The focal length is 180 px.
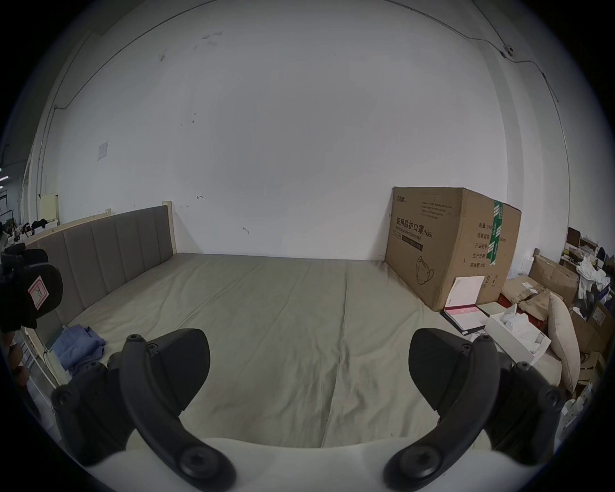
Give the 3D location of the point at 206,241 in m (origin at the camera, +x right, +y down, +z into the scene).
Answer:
(-0.695, -0.030, 1.132)

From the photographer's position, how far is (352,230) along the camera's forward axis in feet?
3.674

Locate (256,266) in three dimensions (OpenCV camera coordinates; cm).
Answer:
(-27.7, 11.1, 96.9)

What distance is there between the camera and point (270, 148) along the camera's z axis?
97.6 cm

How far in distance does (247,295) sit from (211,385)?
16.15 inches

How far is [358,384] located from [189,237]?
1298mm

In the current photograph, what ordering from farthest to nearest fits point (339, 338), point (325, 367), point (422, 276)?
point (422, 276) > point (339, 338) > point (325, 367)

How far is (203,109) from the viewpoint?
869 millimetres

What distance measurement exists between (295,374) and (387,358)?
0.810ft

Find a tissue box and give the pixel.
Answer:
(515, 333)

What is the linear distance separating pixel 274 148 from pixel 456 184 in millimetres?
1302

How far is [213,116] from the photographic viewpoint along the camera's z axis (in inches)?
35.15

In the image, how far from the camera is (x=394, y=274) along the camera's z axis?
0.943m

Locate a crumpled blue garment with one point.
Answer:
[77,348]

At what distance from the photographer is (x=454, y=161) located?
0.953 metres

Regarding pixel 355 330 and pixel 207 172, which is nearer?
pixel 355 330

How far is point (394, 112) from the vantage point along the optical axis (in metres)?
0.887

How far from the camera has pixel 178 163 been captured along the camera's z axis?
97.3 cm

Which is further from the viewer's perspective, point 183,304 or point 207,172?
point 207,172
